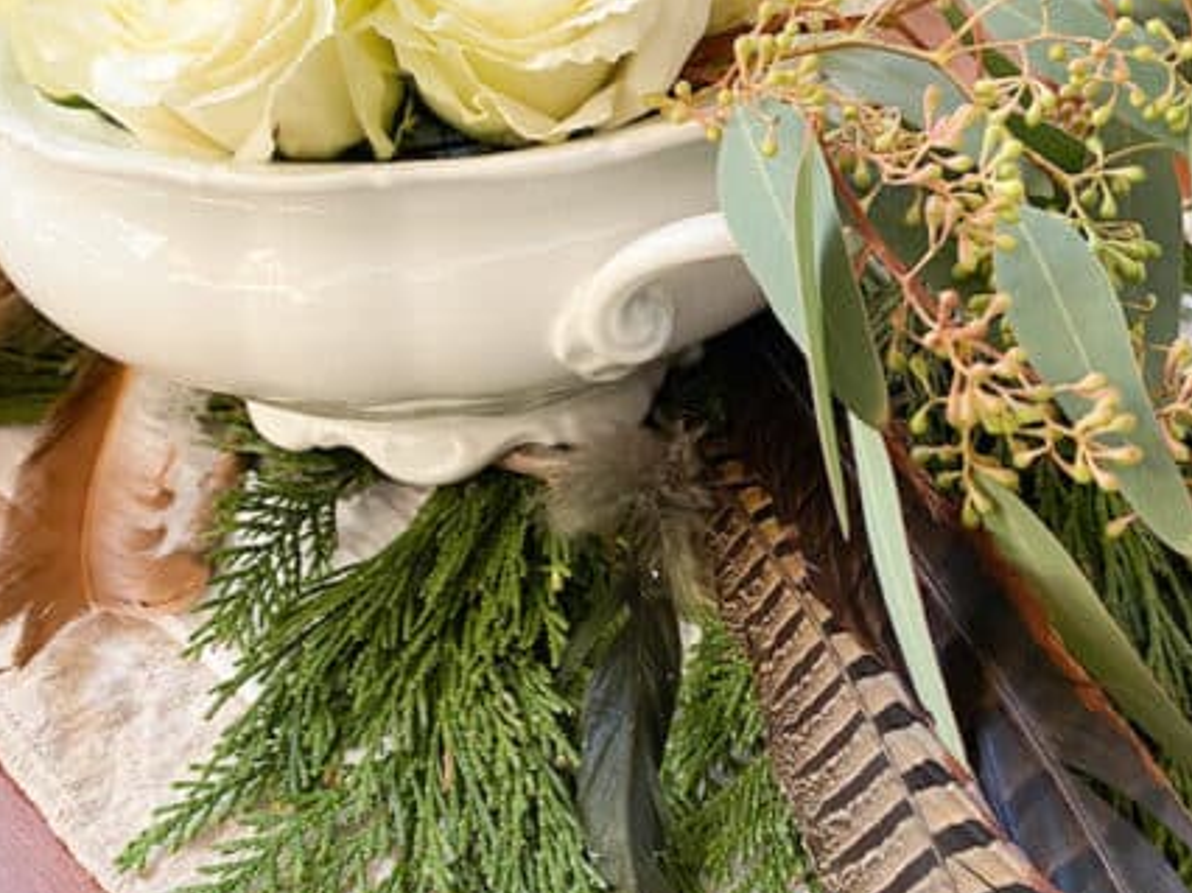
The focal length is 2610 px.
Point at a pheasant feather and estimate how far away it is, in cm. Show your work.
Position in the image: (96, 519)
Edges: (20, 664), (149, 407)
Span in the image = sqrt((149 - 20)^2 + (664 - 407)^2) = 288 px
Actual span ≈ 8.8 cm
Depth = focal length * actual span / span in the image = 2610 * 8.8 / 288 = 79.8 cm
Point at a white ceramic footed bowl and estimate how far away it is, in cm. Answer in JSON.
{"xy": [362, 270], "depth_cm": 69.9}
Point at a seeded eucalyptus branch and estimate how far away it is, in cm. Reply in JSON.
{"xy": [1047, 180], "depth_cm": 71.4}
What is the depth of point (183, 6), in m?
0.655
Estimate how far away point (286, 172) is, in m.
0.679
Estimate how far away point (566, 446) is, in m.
0.774
